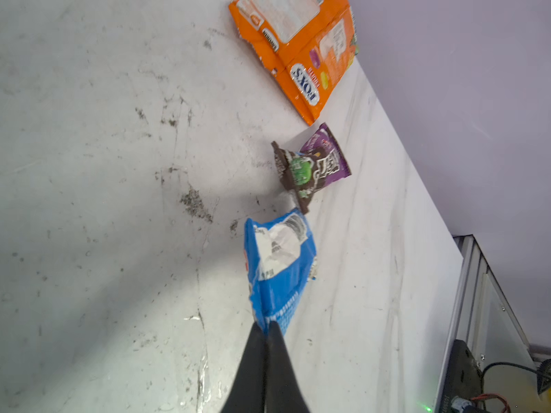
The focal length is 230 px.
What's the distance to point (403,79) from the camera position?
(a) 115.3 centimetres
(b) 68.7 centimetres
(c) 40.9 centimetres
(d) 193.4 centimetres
c

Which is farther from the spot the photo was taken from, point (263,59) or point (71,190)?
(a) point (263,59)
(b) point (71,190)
a

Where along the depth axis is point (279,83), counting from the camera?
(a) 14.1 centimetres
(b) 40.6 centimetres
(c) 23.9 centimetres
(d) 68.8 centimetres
c

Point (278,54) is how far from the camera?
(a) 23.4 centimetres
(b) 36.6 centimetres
a

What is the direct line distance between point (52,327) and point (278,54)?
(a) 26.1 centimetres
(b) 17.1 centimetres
a

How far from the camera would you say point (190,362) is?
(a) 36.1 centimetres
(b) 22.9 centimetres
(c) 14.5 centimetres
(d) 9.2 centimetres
c

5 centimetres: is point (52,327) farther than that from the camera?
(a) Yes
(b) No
a

